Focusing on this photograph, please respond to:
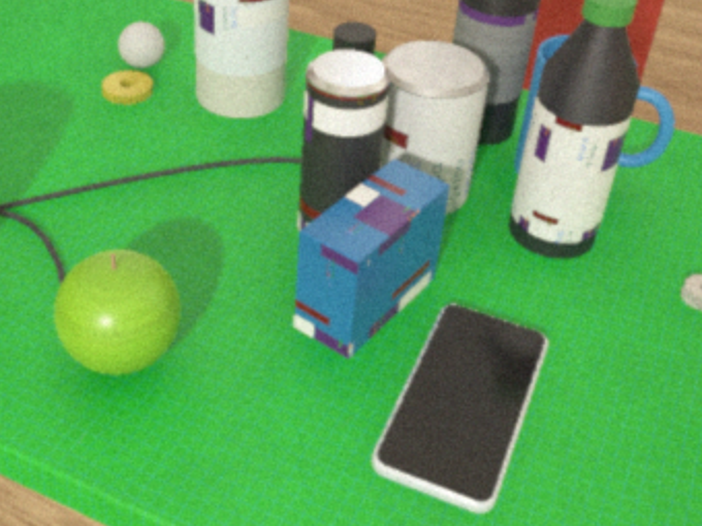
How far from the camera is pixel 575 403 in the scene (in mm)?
606

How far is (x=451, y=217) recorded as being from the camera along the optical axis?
0.730 metres

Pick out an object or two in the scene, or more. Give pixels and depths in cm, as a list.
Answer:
- bottle (577,130): 63.5 cm

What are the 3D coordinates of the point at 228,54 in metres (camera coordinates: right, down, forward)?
(-0.097, -0.164, 0.769)

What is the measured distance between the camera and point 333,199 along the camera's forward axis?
65.5 cm

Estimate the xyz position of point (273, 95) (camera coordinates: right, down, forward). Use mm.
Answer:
(-64, -138, 810)

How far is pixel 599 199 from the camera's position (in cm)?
67.7

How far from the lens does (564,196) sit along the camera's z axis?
26.32 inches

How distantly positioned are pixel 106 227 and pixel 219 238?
8.1cm

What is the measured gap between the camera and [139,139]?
30.49 inches

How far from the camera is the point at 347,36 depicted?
0.789m

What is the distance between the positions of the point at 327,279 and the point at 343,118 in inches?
4.05

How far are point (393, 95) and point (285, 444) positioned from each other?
24.6 centimetres

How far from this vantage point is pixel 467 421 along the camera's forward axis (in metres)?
0.577
